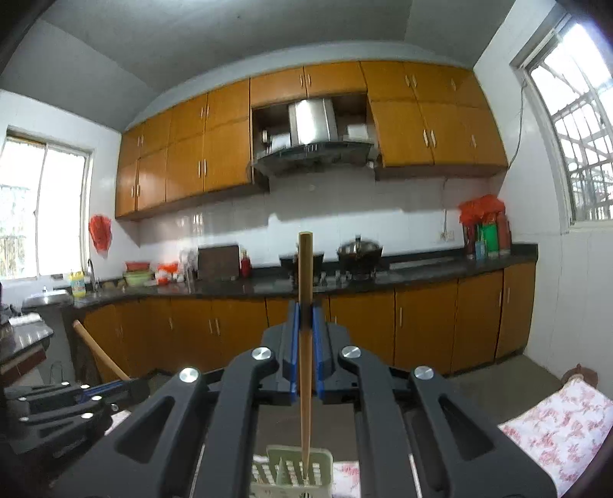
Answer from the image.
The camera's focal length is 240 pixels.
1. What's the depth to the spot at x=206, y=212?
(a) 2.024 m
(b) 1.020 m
a
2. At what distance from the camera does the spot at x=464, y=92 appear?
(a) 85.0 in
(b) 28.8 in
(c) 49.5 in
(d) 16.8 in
c
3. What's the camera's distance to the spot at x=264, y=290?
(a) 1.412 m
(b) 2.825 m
a
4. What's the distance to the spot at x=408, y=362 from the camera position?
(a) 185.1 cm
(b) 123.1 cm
b
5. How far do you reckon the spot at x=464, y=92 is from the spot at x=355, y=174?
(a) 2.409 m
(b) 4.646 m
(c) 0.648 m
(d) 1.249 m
d
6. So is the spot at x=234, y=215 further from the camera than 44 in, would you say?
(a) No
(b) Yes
b
